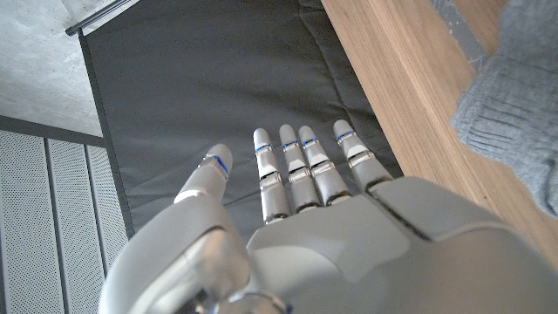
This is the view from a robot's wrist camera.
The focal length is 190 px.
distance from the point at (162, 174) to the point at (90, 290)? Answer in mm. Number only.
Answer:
963
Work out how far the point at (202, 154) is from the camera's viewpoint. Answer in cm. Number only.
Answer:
58
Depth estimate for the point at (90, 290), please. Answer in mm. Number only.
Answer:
1038
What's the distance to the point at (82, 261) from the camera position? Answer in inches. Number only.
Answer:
41
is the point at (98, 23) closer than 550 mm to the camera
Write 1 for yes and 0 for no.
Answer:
0
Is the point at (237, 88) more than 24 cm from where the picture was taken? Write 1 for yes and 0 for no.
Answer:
1
